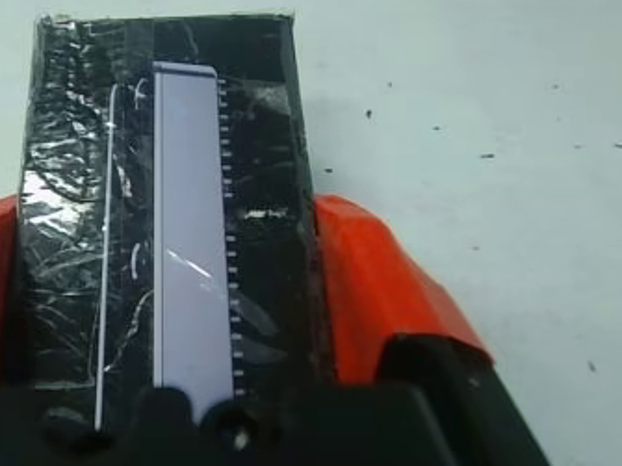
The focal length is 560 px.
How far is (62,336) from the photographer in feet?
0.29

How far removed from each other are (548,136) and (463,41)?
3.7cm

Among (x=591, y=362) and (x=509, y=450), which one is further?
(x=591, y=362)

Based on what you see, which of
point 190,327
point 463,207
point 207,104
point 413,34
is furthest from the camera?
point 413,34

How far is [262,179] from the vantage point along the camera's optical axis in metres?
0.11

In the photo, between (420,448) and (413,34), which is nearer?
(420,448)

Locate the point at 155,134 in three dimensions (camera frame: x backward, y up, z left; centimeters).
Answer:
(-11.1, 2.0, 3.1)

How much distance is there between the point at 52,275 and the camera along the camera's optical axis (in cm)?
9.4

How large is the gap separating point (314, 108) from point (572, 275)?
2.75 inches

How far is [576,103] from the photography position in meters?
0.17

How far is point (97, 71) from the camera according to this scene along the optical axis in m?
0.12

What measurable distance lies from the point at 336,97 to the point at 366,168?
2.4 centimetres

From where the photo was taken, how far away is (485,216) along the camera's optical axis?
5.64 inches

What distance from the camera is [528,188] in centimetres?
15.1

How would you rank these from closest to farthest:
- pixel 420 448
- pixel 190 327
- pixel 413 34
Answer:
1. pixel 420 448
2. pixel 190 327
3. pixel 413 34

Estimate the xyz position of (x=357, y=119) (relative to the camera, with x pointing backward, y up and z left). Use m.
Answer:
(-0.153, 0.029, -0.011)

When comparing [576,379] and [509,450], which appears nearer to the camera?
[509,450]

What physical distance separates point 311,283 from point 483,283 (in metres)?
0.05

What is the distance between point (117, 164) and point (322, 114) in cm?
6.3

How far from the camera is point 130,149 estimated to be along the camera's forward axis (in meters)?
0.11

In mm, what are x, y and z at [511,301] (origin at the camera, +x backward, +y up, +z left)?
(-132, -15, -41)

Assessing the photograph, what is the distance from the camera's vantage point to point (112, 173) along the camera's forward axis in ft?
0.34

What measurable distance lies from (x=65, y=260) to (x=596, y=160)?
13.1 cm
